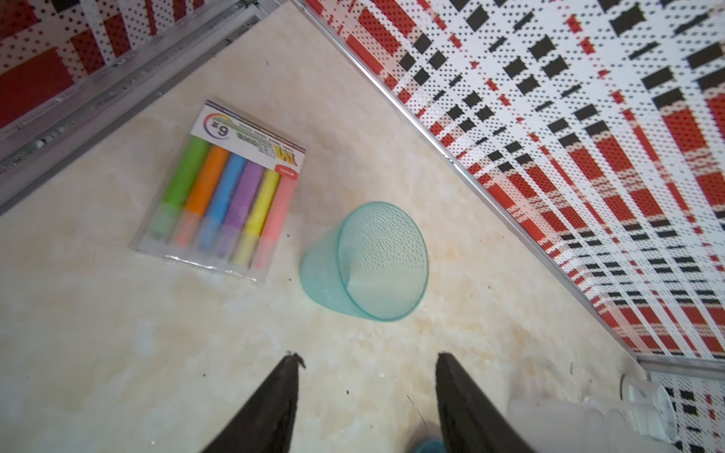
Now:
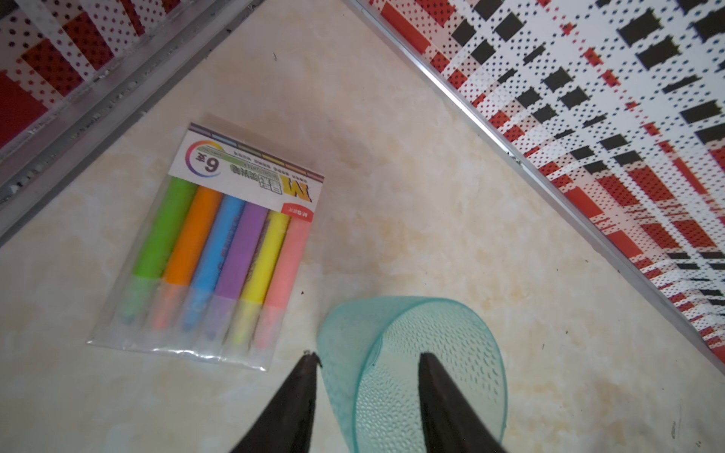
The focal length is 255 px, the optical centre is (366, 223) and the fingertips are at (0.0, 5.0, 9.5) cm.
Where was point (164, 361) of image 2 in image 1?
[181, 275]
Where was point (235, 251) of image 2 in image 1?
[239, 195]
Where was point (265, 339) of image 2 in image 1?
[261, 262]
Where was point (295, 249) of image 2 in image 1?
[284, 198]
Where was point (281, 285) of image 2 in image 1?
[273, 224]
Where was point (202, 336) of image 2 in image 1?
[213, 254]
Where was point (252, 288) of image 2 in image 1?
[252, 224]
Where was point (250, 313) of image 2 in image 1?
[250, 242]
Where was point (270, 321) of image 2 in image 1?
[265, 248]
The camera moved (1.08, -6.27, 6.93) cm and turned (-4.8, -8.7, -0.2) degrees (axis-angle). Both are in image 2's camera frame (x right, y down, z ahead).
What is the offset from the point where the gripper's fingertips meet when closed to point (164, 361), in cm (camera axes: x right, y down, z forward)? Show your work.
Match in image 1: (181, 275)
Lens distortion: small
Corrected for the turn = (181, 275) rotated by (4.8, 8.7, 0.2) degrees = (236, 249)
Disparity in y = 249 − 361 = -112 px
Pixels from centre = 249 − 223 = 26 px
Depth = (focal length × move down − pixels from centre × move ahead) ÷ disparity = (255 × (-6.27) − 26 × 6.93) ÷ (-112) = (-1598.85 − 180.18) ÷ (-112) = -1779.03 ÷ (-112) = 15.9 cm
Right of the camera ≈ -12.6 cm
Down from the camera ≈ 8.1 cm
Offset = (right, down, depth) − fingertips = (-12.6, 8.1, 15.9) − (0.0, 5.0, 9.5) = (-12.6, 3.1, 6.4) cm
If I closed now, would that point be between the fingertips? no
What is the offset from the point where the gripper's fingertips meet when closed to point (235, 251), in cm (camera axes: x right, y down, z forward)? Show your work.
Match in image 1: (239, 195)
Lens distortion: small
Corrected for the turn = (239, 195) rotated by (4.8, 8.7, 0.2) degrees = (283, 175)
Disparity in y = 175 − 251 = -76 px
Pixels from centre = 175 − 223 = -48 px
Depth = (focal length × move down − pixels from centre × move ahead) ÷ disparity = (255 × (-6.27) − (-48) × 6.93) ÷ (-76) = (-1598.85 − (-332.64)) ÷ (-76) = -1266.21 ÷ (-76) = 16.7 cm
Right of the camera = (x − centre x) × depth ÷ focal length = (235 − 366) × 16.7 ÷ 255 = -8.6 cm
Down from the camera = (y − centre y) × depth ÷ focal length = (251 − 223) × 16.7 ÷ 255 = 1.8 cm
Offset = (right, down, depth) − fingertips = (-8.6, 1.8, 16.7) − (0.0, 5.0, 9.5) = (-8.6, -3.2, 7.2) cm
If I closed now, would that point be between the fingertips? no
